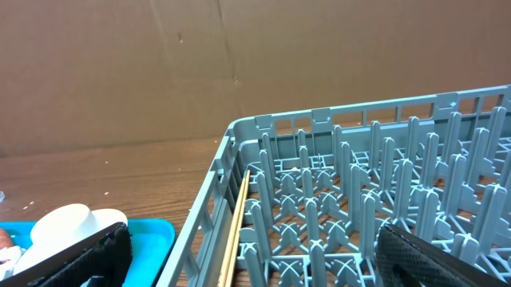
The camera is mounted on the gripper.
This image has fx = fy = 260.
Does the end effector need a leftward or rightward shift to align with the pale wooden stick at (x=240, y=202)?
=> Left
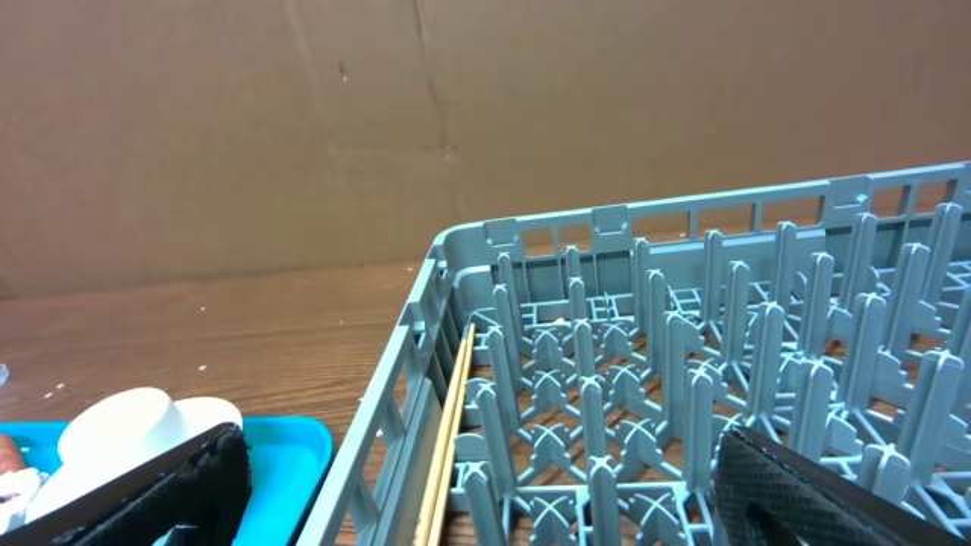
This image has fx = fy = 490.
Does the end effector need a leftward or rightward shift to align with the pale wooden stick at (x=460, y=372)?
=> Left
